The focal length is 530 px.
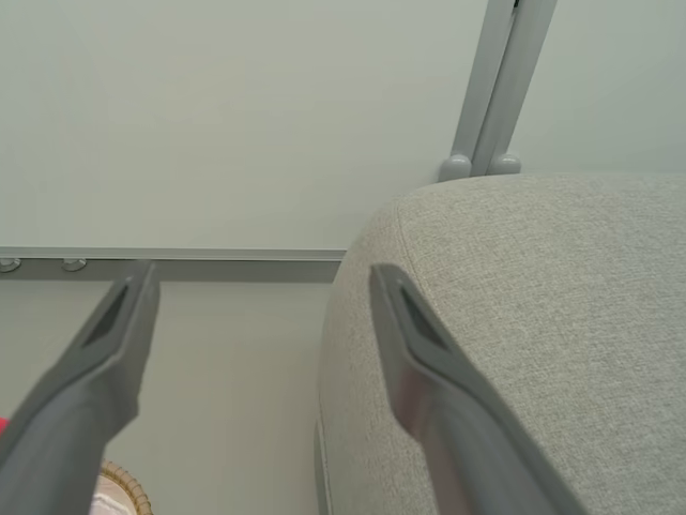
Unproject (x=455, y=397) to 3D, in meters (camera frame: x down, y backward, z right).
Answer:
(0.020, -0.081, 0.016)

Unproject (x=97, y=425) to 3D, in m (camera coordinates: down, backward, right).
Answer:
(0.026, -0.076, -0.037)

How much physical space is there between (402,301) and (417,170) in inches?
25.70

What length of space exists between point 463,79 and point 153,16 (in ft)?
1.242

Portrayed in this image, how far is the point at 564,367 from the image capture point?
0.926 feet

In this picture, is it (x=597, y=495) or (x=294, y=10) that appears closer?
(x=597, y=495)

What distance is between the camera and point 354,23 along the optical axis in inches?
23.68

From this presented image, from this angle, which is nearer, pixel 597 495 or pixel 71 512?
pixel 71 512

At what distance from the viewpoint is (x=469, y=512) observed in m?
0.070

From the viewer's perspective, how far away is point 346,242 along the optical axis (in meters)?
0.790

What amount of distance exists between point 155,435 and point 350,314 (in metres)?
0.329

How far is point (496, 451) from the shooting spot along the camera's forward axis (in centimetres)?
7.3

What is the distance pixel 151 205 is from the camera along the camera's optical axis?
0.698 metres

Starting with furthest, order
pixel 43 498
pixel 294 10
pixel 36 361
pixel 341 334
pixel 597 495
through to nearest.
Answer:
pixel 36 361, pixel 294 10, pixel 341 334, pixel 597 495, pixel 43 498

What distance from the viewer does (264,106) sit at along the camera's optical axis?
0.642 metres

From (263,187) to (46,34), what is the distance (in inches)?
12.94

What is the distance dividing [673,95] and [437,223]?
50.3 cm

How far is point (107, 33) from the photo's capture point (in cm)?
55.5

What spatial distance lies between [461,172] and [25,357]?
634 mm

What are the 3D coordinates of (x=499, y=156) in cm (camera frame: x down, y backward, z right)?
(-13.4, -73.4, 20.2)

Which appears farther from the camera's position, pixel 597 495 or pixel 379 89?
pixel 379 89

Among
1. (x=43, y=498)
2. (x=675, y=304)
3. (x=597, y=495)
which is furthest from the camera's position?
(x=675, y=304)

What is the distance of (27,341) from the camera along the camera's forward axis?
66.7 centimetres
